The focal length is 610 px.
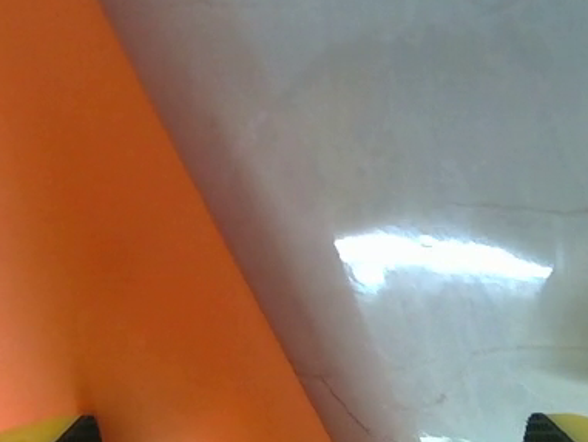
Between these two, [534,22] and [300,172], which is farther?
[300,172]

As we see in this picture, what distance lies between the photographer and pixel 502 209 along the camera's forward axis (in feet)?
0.30

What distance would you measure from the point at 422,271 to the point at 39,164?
0.06 m

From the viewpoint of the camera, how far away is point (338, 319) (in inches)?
4.48

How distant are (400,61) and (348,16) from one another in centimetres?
1.0

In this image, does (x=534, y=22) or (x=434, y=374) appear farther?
(x=434, y=374)

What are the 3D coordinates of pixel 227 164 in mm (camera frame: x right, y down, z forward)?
(-12, -10, 107)

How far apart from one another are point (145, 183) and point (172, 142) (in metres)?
0.01

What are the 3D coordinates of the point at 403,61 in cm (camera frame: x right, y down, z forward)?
(1.6, -2.3, 8.8)

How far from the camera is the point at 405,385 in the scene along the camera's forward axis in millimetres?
115

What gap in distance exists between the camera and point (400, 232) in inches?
3.97

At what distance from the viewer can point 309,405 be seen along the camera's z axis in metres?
0.12

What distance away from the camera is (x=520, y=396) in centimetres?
10.7

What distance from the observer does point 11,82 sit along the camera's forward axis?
8.9 cm

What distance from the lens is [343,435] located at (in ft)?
0.42

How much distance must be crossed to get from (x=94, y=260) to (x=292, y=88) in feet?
0.14

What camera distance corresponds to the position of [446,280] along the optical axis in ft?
0.33

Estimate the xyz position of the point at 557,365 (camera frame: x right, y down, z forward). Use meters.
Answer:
(0.045, 0.024, 0.101)

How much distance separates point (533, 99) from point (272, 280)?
0.06 metres

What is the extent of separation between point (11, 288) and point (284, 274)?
46 mm

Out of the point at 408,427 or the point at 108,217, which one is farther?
the point at 408,427
